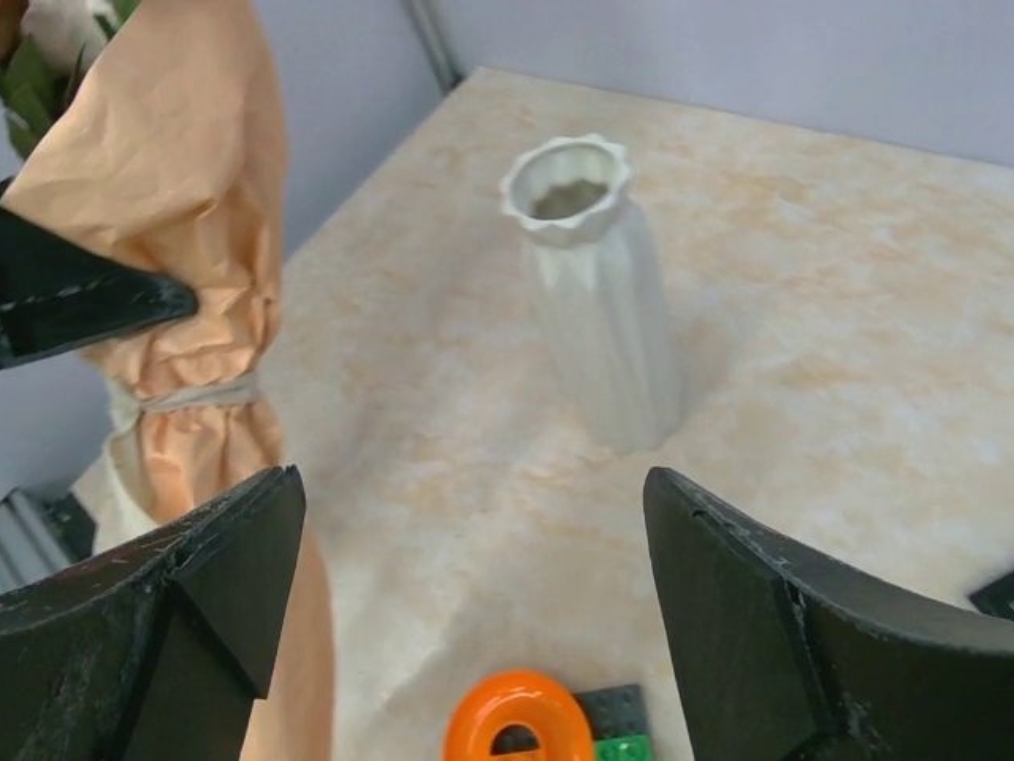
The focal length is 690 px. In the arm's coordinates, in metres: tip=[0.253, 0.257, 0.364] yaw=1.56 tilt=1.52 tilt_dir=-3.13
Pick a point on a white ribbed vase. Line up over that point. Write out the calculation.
White ribbed vase: at (590, 246)
Spot straight below the gripper: (653, 751)
Gap right in the image ≈ 0.022 m (measured parallel to the ground, though from here the point appears left of the landing spot)
Gap up in the image ≈ 0.203 m
Image right, in the arm's axes = (cos(yaw), sin(yaw)) = (cos(1.56), sin(1.56)) = (0.011, 1.000)
Image up, in the arm's axes = (-sin(yaw), cos(yaw)) = (-1.000, 0.011)
Move = gap right × image right + gap up × image up = 0.022 × (0.011, 1.000) + 0.203 × (-1.000, 0.011) = (-0.203, 0.024) m
Target = tip + move = (0.253, 0.257) + (-0.203, 0.024) = (0.050, 0.281) m
Length of the move = √((-0.203)² + 0.024²) = 0.204 m
Lined up before the move (within 0.02 m)? 0.204 ≥ 0.02, so no
